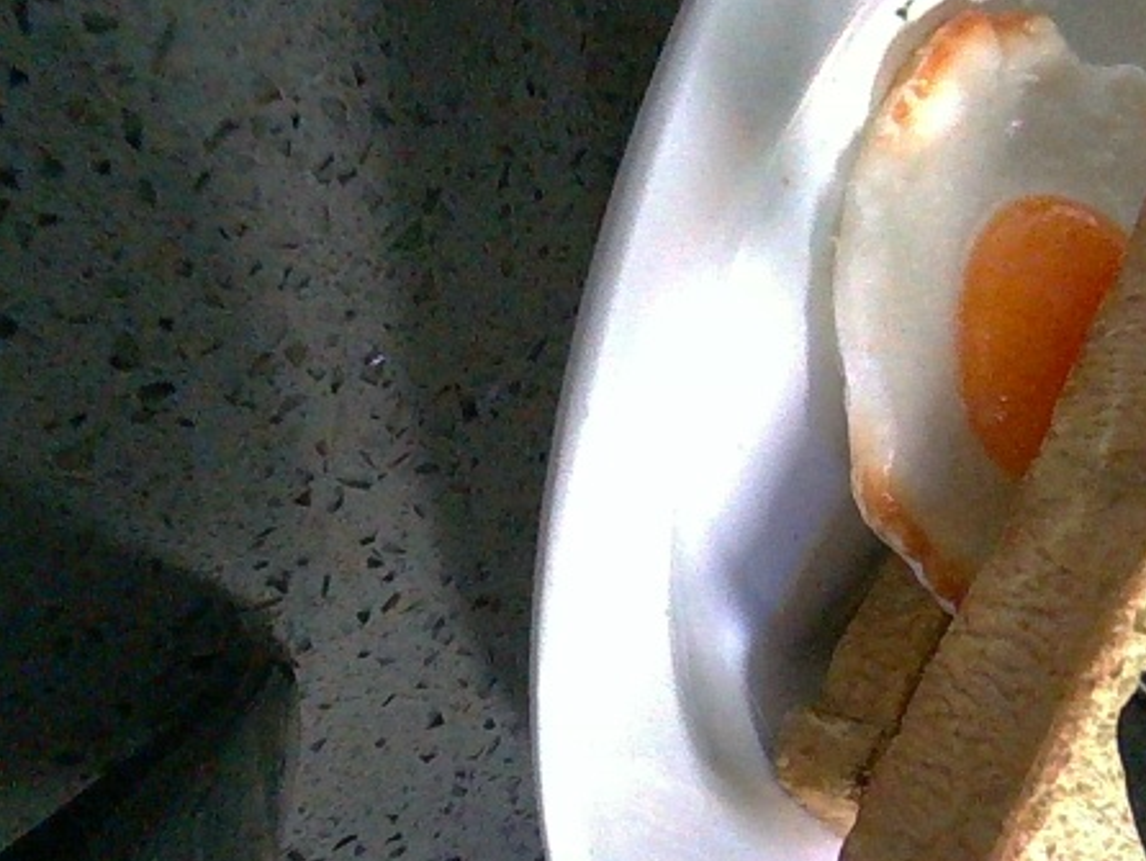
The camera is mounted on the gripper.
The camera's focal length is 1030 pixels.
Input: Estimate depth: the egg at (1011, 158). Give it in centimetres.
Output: Approx. 14.3 centimetres
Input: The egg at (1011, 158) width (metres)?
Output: Approx. 0.035 metres
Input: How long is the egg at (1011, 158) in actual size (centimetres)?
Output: Approx. 7.3 centimetres
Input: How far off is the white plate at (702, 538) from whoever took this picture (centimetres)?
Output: Approx. 13.7 centimetres
